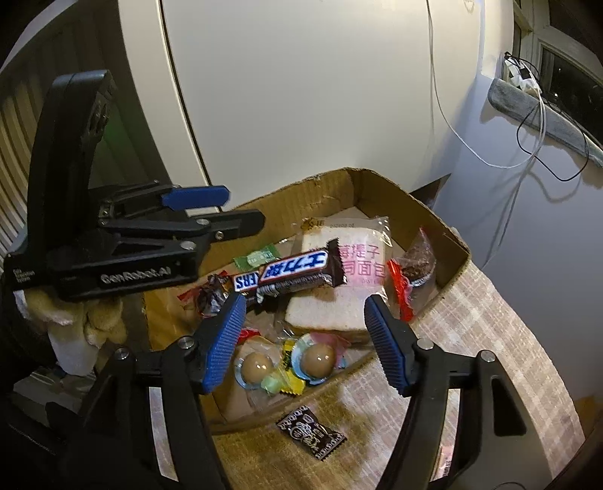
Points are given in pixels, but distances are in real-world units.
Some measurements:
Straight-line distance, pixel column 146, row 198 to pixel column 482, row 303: 33 cm.
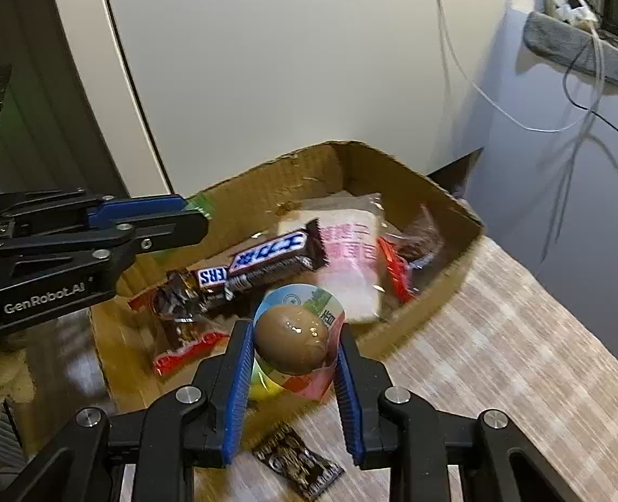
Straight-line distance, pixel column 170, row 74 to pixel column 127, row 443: 29 cm.
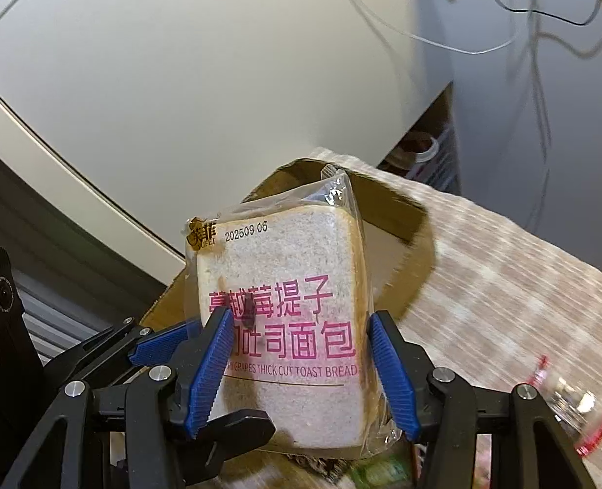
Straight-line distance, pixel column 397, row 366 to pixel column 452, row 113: 74 cm.
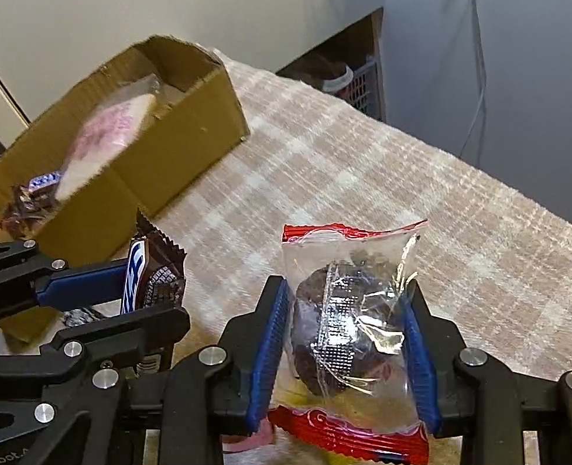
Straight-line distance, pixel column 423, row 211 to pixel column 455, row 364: 14 cm.
